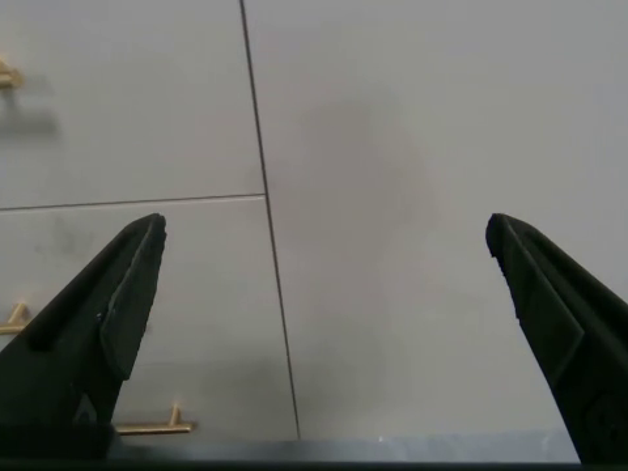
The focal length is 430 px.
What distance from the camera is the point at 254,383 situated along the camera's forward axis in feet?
1.805

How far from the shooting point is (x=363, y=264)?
0.413 metres

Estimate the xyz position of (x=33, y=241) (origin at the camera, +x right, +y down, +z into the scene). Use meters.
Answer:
(-0.240, 0.005, 0.355)

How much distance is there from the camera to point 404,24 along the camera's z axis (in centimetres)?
25.8

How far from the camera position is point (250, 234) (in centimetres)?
36.6

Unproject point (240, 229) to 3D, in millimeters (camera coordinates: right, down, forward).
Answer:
(-64, -5, 361)

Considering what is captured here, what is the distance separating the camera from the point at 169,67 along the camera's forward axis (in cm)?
26.3

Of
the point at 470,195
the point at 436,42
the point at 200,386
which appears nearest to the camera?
the point at 436,42

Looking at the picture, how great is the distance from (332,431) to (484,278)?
0.374 m

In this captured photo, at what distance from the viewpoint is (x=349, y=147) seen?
317 millimetres

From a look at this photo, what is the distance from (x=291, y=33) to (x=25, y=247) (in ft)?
0.948

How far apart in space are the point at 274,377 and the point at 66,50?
0.420 meters

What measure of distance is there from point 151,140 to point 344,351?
33.3 cm

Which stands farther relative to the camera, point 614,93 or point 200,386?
point 200,386

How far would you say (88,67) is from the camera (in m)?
0.258

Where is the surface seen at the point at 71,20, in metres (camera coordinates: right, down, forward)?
(-0.140, -0.124, 0.239)

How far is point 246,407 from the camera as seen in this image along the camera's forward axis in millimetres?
593

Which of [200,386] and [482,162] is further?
[200,386]

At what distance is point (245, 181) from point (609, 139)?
0.280 m

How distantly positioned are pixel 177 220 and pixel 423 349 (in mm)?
340

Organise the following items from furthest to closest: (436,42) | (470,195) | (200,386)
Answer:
(200,386) > (470,195) > (436,42)

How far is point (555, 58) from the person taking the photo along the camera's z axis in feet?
0.929
